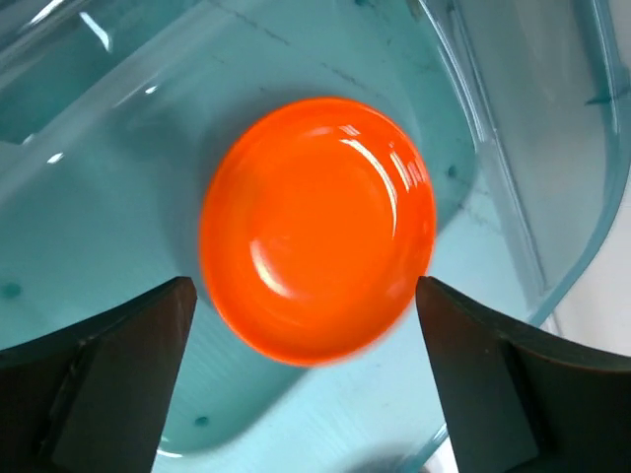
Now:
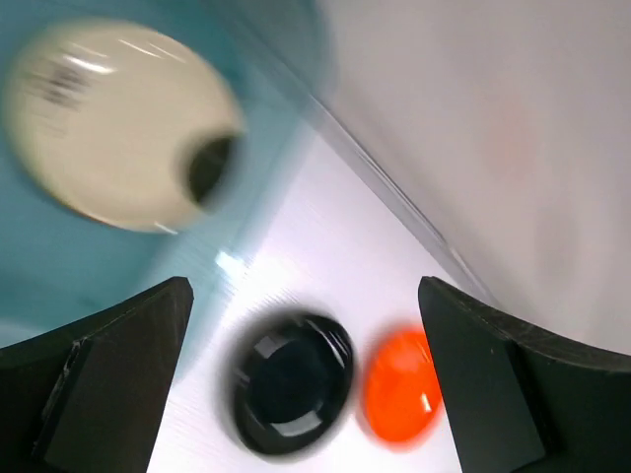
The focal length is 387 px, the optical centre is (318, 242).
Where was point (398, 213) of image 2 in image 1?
hidden
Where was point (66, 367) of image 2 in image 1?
on the gripper
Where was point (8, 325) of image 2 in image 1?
hidden
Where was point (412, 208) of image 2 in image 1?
hidden
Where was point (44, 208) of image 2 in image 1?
hidden
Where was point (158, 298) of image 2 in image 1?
on the gripper
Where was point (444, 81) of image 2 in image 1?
out of view
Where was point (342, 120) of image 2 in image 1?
[545, 257]
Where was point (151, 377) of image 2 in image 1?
on the gripper
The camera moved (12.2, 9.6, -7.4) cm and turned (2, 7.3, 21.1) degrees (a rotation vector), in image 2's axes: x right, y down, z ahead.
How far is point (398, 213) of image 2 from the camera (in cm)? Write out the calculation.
Same point in image 1: hidden, so can't triangulate
Estimated depth ~ 49.8 cm
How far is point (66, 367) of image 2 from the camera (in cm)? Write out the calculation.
Same point in image 1: it moves with the camera, so can't triangulate
Estimated depth ~ 7.7 cm
